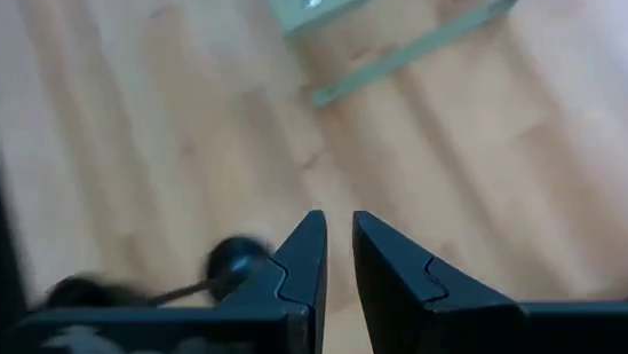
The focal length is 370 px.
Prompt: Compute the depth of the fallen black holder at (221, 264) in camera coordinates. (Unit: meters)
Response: 0.321m

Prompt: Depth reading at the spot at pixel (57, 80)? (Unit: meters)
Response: 0.381m

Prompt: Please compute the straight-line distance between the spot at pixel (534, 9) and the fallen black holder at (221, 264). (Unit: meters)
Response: 0.367m

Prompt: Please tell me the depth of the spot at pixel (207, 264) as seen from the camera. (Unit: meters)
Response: 0.330m

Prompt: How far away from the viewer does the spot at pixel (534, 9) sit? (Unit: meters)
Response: 0.343m

